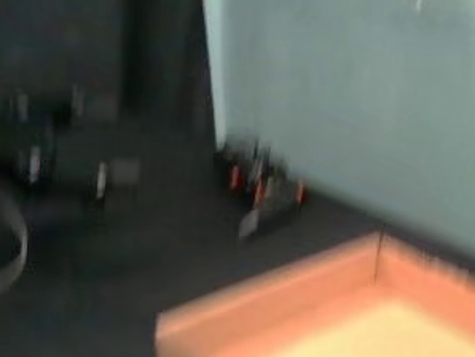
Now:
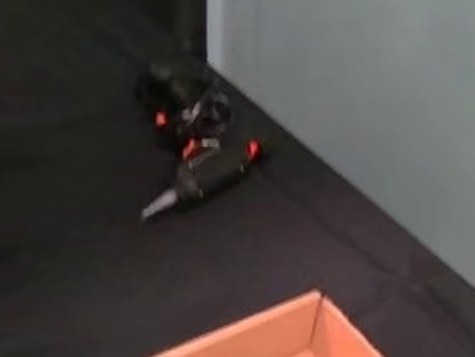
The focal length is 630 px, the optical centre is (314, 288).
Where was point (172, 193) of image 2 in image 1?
[256, 215]
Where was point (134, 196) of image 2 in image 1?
[227, 225]
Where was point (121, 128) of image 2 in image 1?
[203, 191]
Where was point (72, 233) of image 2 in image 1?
[194, 246]
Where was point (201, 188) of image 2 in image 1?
[274, 213]
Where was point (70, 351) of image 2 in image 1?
hidden
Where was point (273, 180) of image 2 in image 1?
[318, 209]
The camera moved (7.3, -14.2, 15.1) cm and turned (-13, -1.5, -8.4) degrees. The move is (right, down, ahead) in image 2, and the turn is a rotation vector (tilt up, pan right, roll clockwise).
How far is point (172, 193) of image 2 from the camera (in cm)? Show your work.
Same point in image 1: (256, 215)
Lens distortion: small
With the camera's turn undone = (256, 215) rotated by (13, 1.5, 8.4) degrees = (293, 57)
Disparity in y = 57 - 193 = -136 px
Pixels from centre = 57 - 288 = -231 px
Depth = (focal length · move down - pixels from centre · move ahead) / disparity = (630 · (-14.2) - (-231) · 15.1) / (-136) = (-8946 - (-3488.1)) / (-136) = -5457.9 / (-136) = 40.1 cm
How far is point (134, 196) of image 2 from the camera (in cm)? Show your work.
Same point in image 1: (227, 225)
Lens distortion: small
With the camera's turn undone = (227, 225) rotated by (13, 1.5, 8.4) degrees = (261, 64)
Disparity in y = 64 - 196 = -132 px
Pixels from centre = 64 - 288 = -224 px
Depth = (focal length · move down - pixels from centre · move ahead) / disparity = (630 · (-14.2) - (-224) · 15.1) / (-132) = (-8946 - (-3382.4)) / (-132) = -5563.6 / (-132) = 42.1 cm
